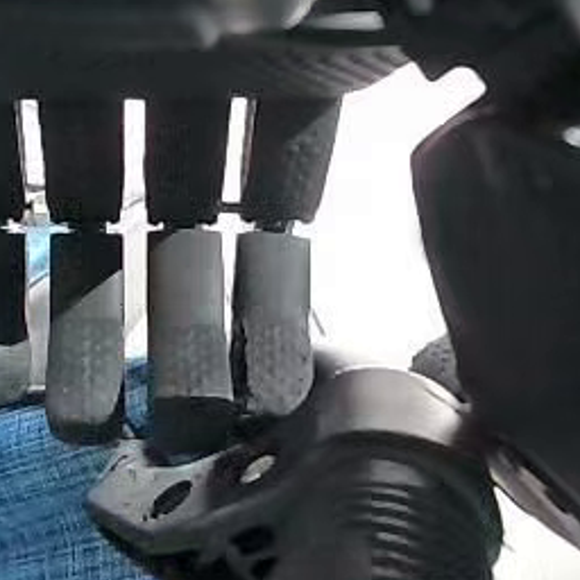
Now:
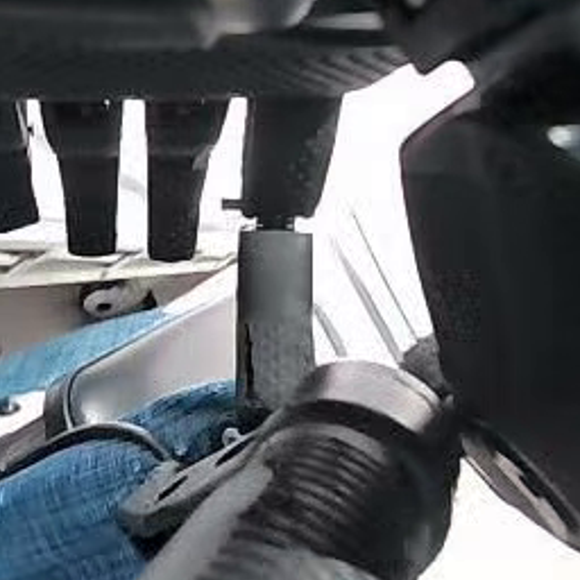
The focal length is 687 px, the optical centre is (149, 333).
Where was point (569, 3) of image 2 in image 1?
on the gripper
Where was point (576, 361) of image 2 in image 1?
on the gripper
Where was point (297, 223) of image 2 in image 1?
moved
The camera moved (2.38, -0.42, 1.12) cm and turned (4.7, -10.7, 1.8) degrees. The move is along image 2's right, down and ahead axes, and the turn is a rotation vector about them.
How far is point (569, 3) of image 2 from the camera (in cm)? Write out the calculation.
In image 1: it moves with the camera, so can't triangulate
Estimated depth ≈ 5.0 cm
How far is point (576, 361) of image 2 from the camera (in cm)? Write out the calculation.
In image 1: it moves with the camera, so can't triangulate
Estimated depth ≈ 6.1 cm
